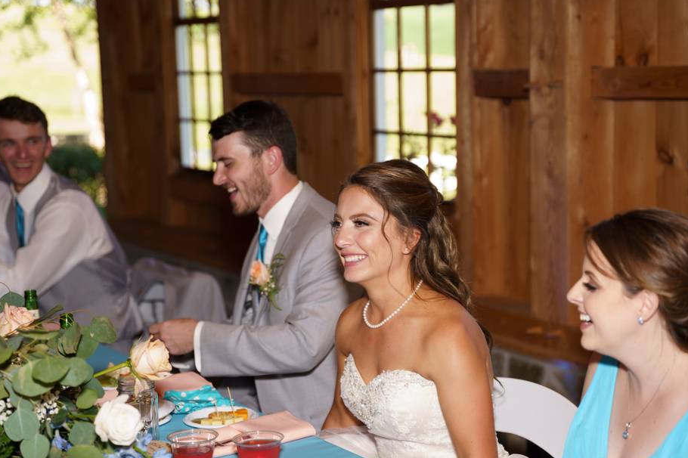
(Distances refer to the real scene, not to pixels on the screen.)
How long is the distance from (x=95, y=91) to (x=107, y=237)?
17101 mm

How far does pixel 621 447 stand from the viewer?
220 cm

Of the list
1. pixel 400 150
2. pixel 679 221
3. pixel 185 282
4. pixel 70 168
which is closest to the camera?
pixel 679 221

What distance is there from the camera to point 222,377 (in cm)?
353

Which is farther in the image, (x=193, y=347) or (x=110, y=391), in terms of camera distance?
(x=193, y=347)

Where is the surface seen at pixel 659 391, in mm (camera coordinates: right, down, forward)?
(681, 352, 2082)

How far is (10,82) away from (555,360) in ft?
58.7

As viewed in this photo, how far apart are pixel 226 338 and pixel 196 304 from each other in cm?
92

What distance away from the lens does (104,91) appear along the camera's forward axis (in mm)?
8319

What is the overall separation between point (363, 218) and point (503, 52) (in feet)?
7.73

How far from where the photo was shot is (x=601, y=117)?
4128mm

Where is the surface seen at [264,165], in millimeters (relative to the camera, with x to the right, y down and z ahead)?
(-276, -221, 3341)

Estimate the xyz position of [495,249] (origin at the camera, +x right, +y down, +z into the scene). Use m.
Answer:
(0.76, 0.10, 4.85)

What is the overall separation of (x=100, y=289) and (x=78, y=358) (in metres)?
2.35

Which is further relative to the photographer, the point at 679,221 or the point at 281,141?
the point at 281,141

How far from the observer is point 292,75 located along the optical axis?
608 centimetres

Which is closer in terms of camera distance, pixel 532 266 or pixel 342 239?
pixel 342 239

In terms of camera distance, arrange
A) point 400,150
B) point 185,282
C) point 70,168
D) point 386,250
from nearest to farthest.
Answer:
1. point 386,250
2. point 185,282
3. point 400,150
4. point 70,168

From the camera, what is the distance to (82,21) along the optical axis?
645 inches

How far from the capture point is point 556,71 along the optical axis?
4.10 metres

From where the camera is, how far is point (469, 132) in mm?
4698

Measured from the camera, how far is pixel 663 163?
12.9 feet

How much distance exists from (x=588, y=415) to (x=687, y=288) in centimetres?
49
